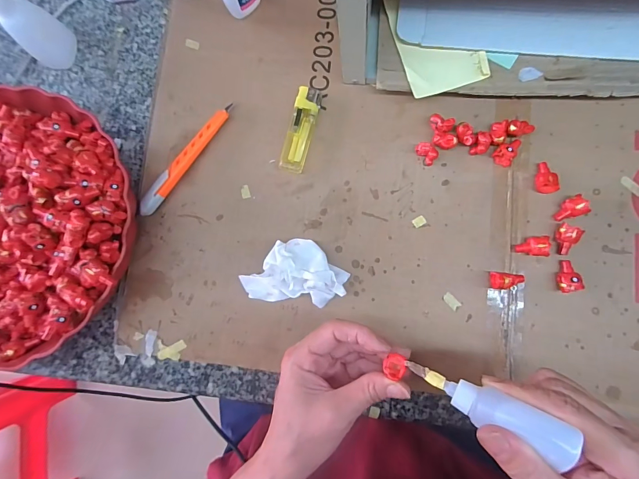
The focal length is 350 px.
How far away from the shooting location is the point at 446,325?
30.0 cm

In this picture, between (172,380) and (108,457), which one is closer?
(172,380)

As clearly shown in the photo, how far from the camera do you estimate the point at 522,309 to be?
293 millimetres

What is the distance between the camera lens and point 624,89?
0.287 metres

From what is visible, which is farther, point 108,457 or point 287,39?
point 108,457

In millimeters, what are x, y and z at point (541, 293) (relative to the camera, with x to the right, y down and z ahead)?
(186, 45, 292)

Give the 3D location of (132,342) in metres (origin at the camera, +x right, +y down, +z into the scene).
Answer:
(-0.171, 0.095, 0.332)

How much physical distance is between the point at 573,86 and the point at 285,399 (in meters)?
0.344

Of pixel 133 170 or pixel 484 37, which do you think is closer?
pixel 484 37

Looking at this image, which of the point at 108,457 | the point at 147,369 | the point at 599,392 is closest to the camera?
the point at 599,392

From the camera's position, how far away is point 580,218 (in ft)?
0.974

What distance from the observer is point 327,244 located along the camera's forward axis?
31.9 cm

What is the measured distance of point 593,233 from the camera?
0.294 m

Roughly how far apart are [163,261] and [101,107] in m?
0.178

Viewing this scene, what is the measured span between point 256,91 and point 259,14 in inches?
3.16

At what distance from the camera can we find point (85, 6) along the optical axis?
0.382 m

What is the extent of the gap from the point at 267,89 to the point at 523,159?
0.802 feet

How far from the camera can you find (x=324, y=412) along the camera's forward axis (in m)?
0.239

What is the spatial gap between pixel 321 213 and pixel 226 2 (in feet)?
0.720

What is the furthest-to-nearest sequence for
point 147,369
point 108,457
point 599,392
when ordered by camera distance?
point 108,457 > point 147,369 > point 599,392

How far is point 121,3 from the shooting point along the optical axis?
1.233 ft

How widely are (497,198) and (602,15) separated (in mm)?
178

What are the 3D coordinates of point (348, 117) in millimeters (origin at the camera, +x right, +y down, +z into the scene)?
(28, -115, 330)
